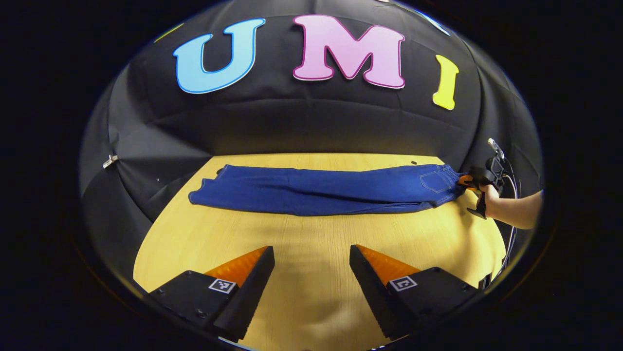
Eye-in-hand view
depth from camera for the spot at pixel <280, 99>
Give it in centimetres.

42.7 cm

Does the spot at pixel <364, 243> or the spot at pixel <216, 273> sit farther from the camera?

The spot at pixel <364, 243>

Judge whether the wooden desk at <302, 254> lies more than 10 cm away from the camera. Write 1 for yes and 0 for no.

1

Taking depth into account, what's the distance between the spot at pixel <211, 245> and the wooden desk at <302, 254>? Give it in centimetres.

21.0 cm

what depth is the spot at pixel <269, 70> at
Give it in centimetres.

34.3 cm

